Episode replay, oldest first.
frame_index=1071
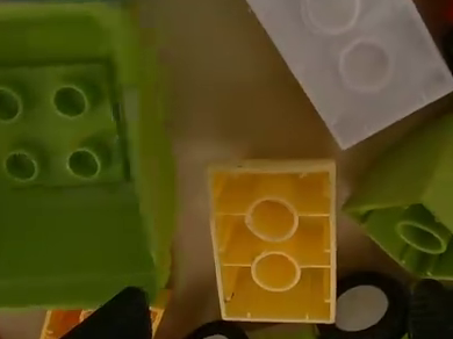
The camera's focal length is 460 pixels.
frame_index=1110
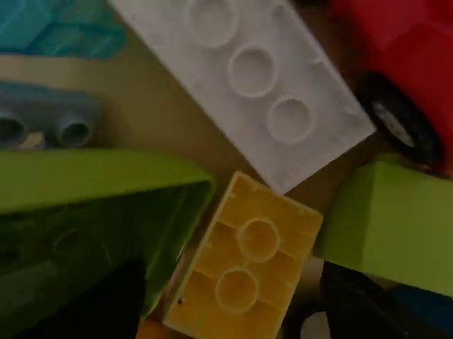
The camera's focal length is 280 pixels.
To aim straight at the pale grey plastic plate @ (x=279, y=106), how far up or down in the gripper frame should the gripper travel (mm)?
up: 56
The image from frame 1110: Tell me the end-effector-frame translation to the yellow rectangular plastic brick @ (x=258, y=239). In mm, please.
right: 8 / up: 12 / forward: 3
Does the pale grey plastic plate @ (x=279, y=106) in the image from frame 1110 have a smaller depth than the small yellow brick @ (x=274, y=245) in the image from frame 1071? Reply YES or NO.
YES.
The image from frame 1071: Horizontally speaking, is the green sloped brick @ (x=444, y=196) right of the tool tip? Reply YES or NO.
YES.
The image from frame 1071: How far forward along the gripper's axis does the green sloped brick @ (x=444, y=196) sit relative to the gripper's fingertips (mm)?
20
